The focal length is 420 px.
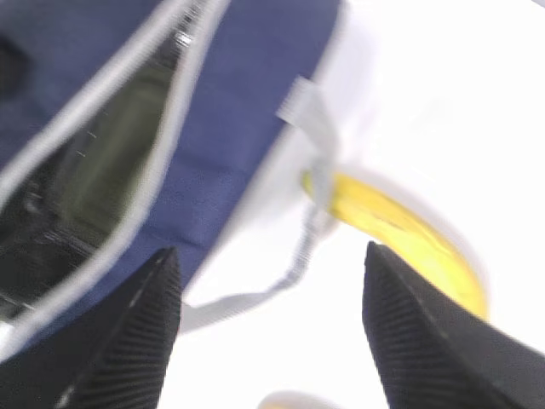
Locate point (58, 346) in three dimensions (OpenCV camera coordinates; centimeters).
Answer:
(-3.7, 2.7, 7.3)

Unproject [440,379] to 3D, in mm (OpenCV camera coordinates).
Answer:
(29, 33, 73)

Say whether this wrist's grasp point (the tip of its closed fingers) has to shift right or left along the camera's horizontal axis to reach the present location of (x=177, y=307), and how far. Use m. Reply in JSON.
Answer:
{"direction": "left", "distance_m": 0.026}

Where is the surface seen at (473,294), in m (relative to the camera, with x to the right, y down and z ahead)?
(0.137, 0.073, 0.291)

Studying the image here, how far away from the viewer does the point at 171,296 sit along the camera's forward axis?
111mm

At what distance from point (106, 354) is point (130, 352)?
0.012 meters

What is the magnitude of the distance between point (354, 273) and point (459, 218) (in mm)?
89

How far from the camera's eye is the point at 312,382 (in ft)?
1.084

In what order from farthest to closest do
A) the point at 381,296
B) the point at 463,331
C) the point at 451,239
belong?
the point at 451,239, the point at 381,296, the point at 463,331

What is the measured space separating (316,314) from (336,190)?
4.06 inches

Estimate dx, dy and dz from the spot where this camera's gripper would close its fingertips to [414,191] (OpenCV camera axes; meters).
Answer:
(0.111, -0.024, 0.207)

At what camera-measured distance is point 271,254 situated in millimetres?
349

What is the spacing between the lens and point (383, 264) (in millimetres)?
104

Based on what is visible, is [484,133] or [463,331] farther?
[484,133]

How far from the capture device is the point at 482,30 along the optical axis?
1.099ft

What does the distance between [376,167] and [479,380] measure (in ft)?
0.941

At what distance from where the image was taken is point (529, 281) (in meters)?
0.299

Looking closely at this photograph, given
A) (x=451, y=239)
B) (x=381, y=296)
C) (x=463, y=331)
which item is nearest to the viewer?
(x=463, y=331)

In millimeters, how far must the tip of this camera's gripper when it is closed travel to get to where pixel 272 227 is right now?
226

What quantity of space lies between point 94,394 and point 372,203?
264 millimetres

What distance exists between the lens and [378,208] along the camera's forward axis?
30.7cm

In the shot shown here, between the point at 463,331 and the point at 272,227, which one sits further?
the point at 272,227

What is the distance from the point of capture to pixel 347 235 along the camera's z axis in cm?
33.9

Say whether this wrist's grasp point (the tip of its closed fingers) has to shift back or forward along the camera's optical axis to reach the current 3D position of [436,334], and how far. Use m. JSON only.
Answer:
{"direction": "back", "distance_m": 0.045}

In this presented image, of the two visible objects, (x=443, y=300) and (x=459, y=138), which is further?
(x=459, y=138)

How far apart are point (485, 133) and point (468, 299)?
0.125 meters

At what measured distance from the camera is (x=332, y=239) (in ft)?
1.121
